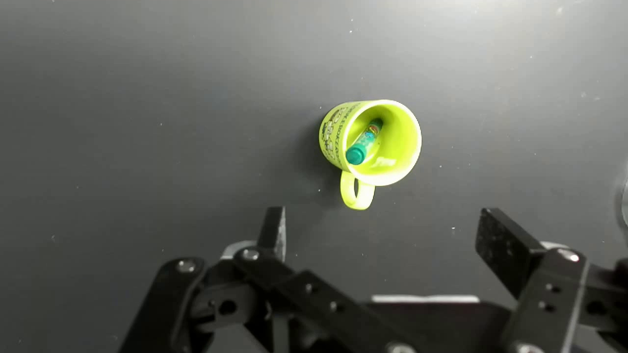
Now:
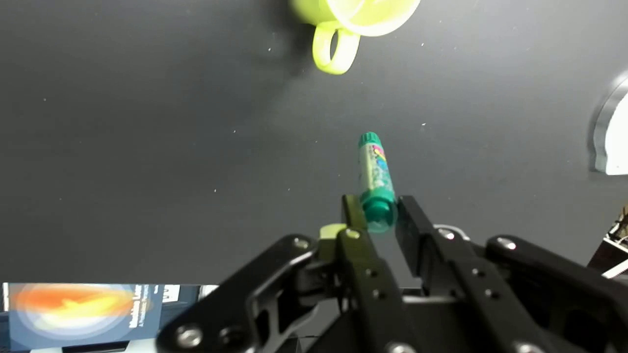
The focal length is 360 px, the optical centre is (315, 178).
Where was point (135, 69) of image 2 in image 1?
[218, 222]
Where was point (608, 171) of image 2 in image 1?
out of view
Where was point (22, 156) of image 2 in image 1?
[139, 296]
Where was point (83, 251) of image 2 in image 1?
out of view
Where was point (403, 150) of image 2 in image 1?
[436, 252]
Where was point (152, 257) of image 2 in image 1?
out of view
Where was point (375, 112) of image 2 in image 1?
[406, 224]
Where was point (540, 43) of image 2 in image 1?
[544, 146]
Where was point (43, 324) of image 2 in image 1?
out of view
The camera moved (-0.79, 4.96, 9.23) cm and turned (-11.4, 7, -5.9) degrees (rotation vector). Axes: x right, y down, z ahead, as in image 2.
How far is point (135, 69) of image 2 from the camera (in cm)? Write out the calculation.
Match in image 1: (218, 222)
Lens distortion: small
Corrected for the turn = (218, 222) rotated by (11.4, -7, 5.9) degrees = (169, 138)
Parallax in y = 138 - 69 = 69 px
Pixels from centre = 138 - 178 = -40 px
Depth = (focal length * move down - pixels from centre * move ahead) / parallax = (360 * 4.96 - (-40) * 9.23) / 69 = (1785.6 - (-369.2)) / 69 = 2154.8 / 69 = 31.2 cm
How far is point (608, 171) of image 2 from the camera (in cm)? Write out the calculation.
Match in image 1: out of view, so can't triangulate
Depth by eye: about 58.9 cm
